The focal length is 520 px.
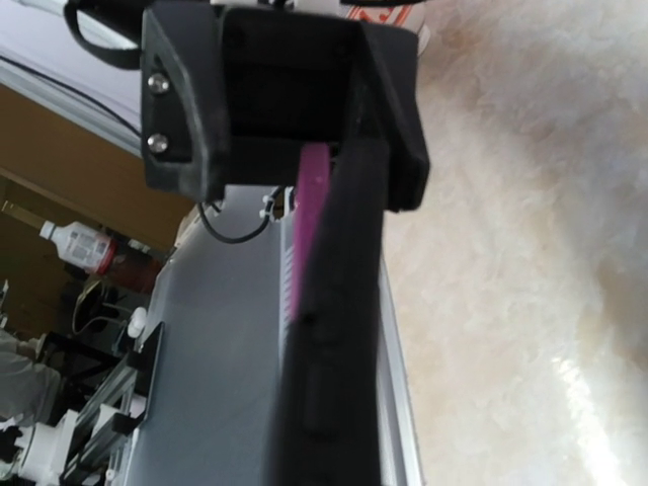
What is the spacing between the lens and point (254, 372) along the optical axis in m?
0.45

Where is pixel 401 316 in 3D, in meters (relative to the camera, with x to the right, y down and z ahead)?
(0.052, 0.046, 0.325)

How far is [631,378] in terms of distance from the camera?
0.608 feet

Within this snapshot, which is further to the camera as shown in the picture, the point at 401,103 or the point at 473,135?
the point at 473,135

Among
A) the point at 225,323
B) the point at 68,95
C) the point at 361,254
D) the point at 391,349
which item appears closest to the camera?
the point at 361,254

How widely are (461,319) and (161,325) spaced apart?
0.56 meters

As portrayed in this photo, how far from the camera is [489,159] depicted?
0.32 metres

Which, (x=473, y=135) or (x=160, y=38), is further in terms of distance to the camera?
(x=473, y=135)

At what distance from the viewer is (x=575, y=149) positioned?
0.862 ft

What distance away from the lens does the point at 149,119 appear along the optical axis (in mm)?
170

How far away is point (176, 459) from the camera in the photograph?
50.9 cm

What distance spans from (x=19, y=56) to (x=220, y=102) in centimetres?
70.2

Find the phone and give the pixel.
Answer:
(309,213)

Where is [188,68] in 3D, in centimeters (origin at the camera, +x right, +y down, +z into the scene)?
(-3.5, -4.7, 13.2)

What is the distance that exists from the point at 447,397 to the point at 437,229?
115 millimetres

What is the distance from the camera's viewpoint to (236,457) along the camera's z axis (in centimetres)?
40.9

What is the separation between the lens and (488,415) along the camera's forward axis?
236 millimetres

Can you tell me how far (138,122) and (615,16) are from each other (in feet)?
2.12
